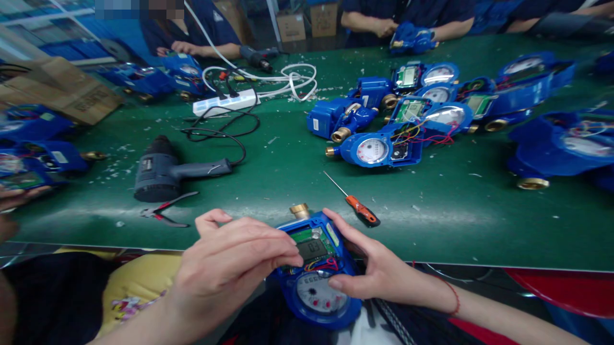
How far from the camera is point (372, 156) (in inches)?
11.79

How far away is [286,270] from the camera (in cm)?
16.5

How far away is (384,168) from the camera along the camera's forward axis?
0.354m

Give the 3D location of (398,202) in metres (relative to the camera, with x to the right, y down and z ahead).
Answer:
(0.177, 0.075, 0.305)

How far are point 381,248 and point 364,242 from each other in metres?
0.019

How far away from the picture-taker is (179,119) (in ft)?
1.834

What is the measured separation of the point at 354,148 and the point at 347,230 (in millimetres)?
184

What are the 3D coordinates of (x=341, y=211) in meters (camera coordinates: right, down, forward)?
(0.063, 0.100, 0.307)

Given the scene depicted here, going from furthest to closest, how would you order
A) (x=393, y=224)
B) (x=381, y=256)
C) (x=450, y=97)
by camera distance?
(x=450, y=97) > (x=393, y=224) > (x=381, y=256)

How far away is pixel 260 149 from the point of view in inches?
17.07

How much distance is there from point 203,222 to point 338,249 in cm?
14.1

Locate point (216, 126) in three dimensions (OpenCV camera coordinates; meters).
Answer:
(-0.308, -0.209, 0.504)

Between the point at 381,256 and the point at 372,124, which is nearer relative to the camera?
the point at 381,256

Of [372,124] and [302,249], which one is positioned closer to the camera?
[302,249]

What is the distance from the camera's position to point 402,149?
31.4cm

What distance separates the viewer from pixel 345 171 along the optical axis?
360mm

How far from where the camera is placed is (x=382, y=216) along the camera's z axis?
0.292 meters

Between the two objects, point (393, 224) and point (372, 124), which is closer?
point (393, 224)

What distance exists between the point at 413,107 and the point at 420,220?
307 mm

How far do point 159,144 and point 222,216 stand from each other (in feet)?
1.408

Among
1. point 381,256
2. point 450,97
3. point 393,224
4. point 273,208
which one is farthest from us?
point 450,97

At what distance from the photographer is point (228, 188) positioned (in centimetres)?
36.5

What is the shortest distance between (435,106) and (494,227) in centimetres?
31.8
